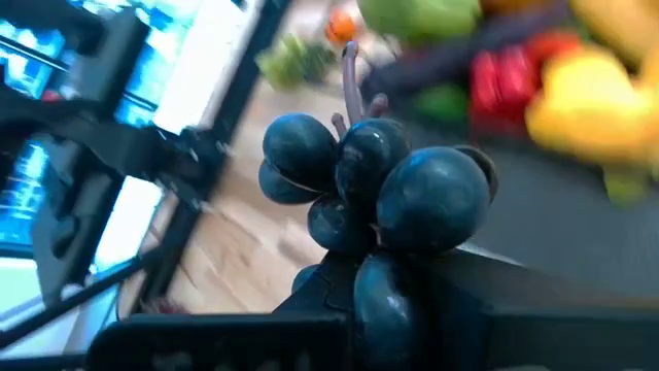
real distance the surface at (331, 176) to the surface at (470, 193) ... 42 millimetres
the surface at (396, 110) range from camera ... 378 millimetres
depth at the surface at (212, 332) ... 35 millimetres
the surface at (331, 176) depth estimate ... 100 millimetres
farther one between the surface at (470, 193) and the surface at (252, 141) ... the surface at (252, 141)
viewer distance to the surface at (439, 109) ... 303 millimetres
sensor-to-surface at (544, 269) distance ... 253 millimetres
Euclidean the surface at (439, 109)–the surface at (544, 269) ... 156 millimetres
